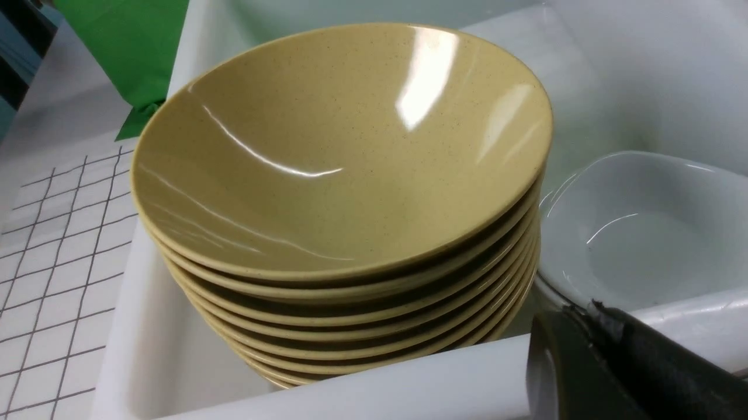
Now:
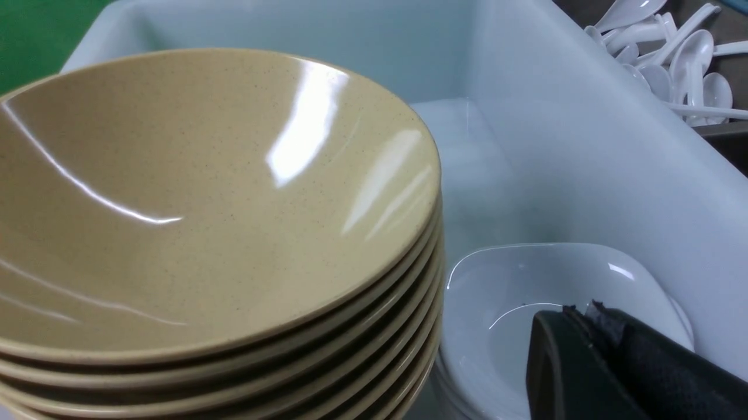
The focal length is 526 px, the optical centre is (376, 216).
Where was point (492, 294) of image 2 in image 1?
[588, 210]
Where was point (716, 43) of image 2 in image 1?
out of view
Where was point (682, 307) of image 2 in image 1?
out of view
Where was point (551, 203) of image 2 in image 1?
[642, 107]
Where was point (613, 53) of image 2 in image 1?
out of view
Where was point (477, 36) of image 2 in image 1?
out of view
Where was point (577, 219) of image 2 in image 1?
[669, 122]
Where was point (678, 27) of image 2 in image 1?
out of view
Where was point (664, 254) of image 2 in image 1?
out of view
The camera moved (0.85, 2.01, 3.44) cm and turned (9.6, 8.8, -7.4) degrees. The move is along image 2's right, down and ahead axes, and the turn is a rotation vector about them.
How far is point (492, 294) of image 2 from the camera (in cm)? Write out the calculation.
In image 1: (588, 210)
Lens distortion: small
With the camera's turn undone = (588, 210) rotated by (-9.6, -8.8, 7.4) degrees = (495, 318)
Disparity in y = 318 - 294 = 24 px
Pixels from centre = 318 - 216 = 102 px
Depth = (focal length * move down - pixels from centre * move ahead) / disparity = (526 * 2.01 - 102 * 3.44) / 24 = (1057.26 - 350.88) / 24 = 706.38 / 24 = 29.4 cm
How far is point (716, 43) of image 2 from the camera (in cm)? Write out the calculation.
In image 1: out of view, so can't triangulate
Estimated depth ~ 53.0 cm
